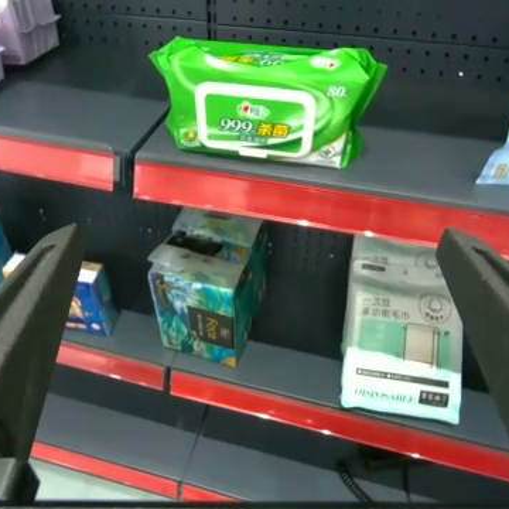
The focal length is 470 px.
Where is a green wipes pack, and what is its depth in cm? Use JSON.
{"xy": [272, 101], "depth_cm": 42.8}
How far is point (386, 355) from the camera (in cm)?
70.2
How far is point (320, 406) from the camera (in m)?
0.703
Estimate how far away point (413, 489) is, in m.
0.945
